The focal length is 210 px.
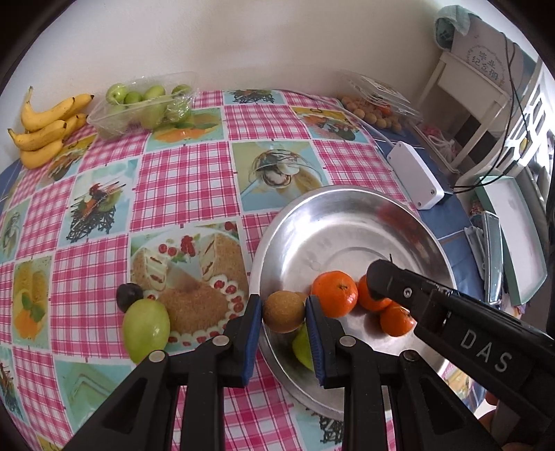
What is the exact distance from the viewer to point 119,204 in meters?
0.194

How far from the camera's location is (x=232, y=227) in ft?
0.684

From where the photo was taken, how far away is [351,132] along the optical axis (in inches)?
13.11

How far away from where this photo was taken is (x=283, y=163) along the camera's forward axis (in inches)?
10.32

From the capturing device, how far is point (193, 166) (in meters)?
0.234

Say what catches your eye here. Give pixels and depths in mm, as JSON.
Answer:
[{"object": "round green apple-like fruit", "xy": [146, 330], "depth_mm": 122}, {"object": "round brown kiwi-like fruit", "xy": [283, 311], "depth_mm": 113}, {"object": "white rectangular plastic box", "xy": [416, 179], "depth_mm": 273}, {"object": "round shiny metal bowl", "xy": [347, 222], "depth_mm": 233}, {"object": "green pear-shaped fruit", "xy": [302, 345], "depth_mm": 144}, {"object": "small dark plum", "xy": [128, 296], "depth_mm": 138}]

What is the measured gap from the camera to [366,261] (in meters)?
0.220

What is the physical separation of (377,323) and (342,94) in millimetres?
489

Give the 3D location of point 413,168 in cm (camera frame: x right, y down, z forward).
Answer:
(20.9, -12.0, 27.4)

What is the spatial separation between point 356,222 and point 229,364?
0.209 meters

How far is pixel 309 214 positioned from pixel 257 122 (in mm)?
193

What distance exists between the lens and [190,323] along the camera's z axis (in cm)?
16.0

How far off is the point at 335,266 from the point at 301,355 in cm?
9.9

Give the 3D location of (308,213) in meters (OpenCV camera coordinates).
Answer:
(0.027, -0.030, 0.208)

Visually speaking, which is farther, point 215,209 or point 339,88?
point 339,88

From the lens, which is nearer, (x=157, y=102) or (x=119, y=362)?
(x=119, y=362)

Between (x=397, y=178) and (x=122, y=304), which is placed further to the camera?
(x=397, y=178)

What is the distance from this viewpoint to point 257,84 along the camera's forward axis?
0.356 meters
